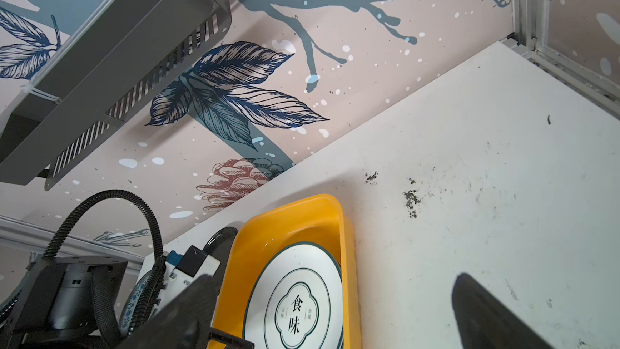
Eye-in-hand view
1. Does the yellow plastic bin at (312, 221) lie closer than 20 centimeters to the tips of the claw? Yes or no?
No.
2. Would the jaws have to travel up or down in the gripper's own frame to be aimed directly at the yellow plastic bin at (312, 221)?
Down.
